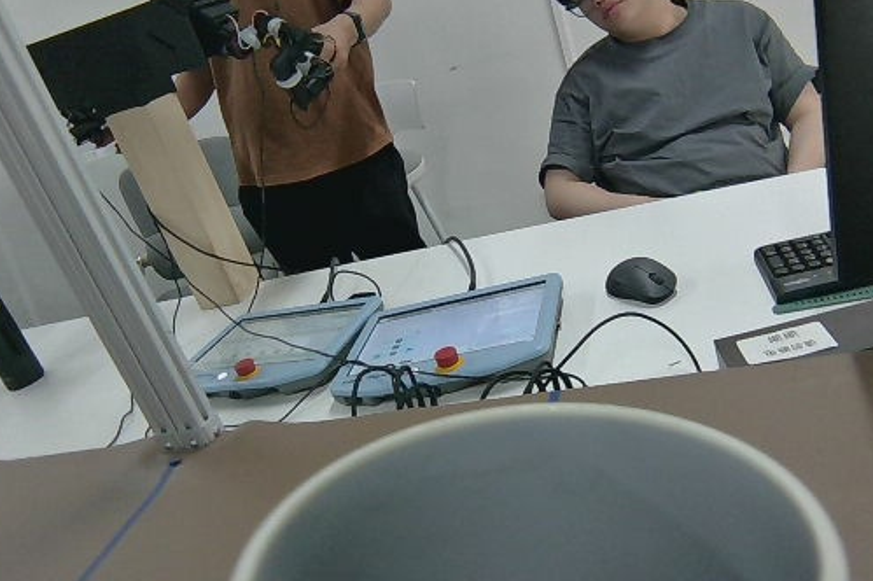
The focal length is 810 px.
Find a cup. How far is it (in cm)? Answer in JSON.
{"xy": [541, 562], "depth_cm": 15.5}
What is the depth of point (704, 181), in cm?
155.5
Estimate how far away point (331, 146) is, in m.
1.784
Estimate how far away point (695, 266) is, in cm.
109.8
